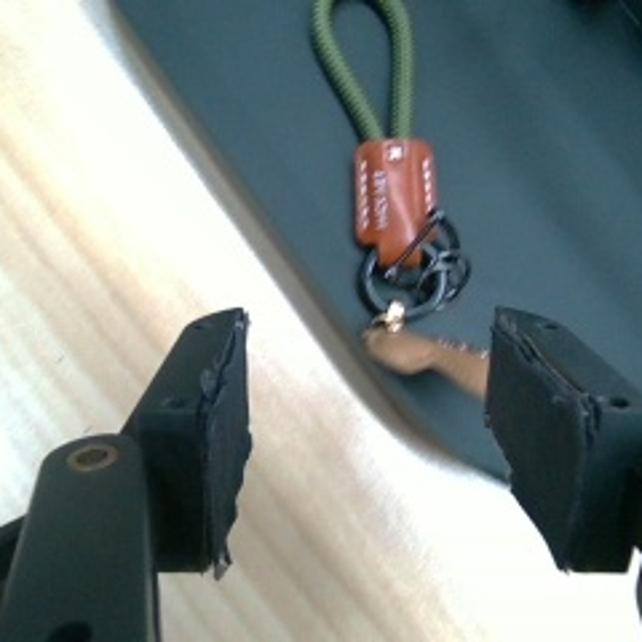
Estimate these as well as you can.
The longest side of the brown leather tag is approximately 4 centimeters.
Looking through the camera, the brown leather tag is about 19 centimeters away.
